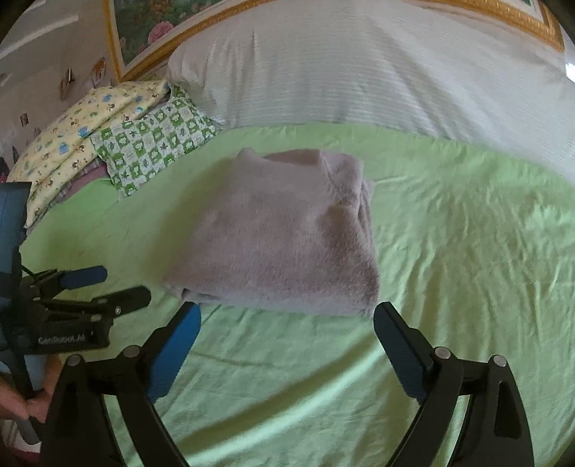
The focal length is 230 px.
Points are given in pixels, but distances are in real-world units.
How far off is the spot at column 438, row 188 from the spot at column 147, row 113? My estimate is 0.83 m.
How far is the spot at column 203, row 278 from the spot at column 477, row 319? Around 0.30 m.
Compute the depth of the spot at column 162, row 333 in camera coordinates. Roughly 0.08 m from the viewpoint.
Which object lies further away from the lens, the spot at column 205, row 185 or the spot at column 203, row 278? That would be the spot at column 205, row 185.
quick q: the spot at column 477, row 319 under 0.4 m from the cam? Yes
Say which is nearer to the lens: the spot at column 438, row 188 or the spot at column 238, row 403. The nearer one is the spot at column 238, row 403.
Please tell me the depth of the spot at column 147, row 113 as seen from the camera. The spot at column 147, row 113 sits about 0.59 m away.
